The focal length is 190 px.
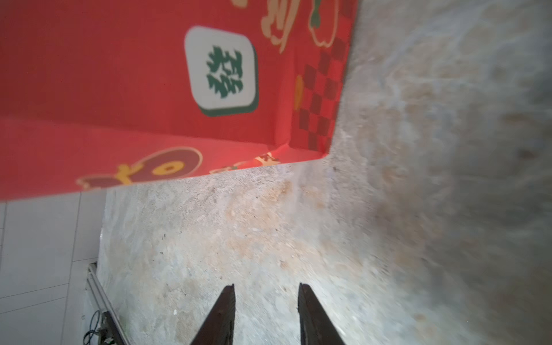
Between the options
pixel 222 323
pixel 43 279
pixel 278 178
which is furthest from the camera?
pixel 43 279

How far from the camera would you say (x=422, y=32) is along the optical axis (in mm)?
121

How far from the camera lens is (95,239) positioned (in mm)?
593

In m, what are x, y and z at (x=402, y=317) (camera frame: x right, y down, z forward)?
(0.083, 0.077, 0.118)

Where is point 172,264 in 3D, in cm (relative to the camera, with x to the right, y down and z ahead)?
(-14.5, 11.6, 29.4)

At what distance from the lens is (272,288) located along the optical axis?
0.578 ft

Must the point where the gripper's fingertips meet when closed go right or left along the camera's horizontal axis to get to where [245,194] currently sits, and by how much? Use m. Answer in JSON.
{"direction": "left", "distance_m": 0.025}

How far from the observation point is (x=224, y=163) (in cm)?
10.7

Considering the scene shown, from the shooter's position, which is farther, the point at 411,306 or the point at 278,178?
the point at 278,178

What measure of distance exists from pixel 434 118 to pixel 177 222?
1.019 feet

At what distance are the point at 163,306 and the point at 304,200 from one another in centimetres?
29.1

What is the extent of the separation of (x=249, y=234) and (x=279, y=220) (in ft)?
0.133

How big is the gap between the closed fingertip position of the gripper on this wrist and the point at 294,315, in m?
0.087

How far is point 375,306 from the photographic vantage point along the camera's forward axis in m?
0.126

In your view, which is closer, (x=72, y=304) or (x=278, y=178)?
(x=278, y=178)

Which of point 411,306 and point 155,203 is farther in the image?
point 155,203

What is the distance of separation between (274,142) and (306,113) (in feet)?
0.109

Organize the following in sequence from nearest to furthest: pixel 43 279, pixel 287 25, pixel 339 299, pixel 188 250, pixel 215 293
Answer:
pixel 287 25 < pixel 339 299 < pixel 215 293 < pixel 188 250 < pixel 43 279

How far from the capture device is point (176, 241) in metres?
0.293

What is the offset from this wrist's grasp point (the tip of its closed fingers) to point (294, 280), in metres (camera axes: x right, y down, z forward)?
(0.022, 0.027, 0.068)

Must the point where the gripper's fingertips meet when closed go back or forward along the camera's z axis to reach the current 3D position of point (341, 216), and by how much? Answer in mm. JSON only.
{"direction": "forward", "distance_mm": 49}

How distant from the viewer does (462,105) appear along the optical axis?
107 millimetres

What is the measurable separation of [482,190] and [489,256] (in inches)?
1.21

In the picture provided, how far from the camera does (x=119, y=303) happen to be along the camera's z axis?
42.0cm

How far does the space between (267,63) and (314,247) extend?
125 millimetres

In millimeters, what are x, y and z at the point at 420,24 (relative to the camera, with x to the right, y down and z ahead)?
(96, -93, 121)

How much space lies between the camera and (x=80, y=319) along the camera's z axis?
0.610 m
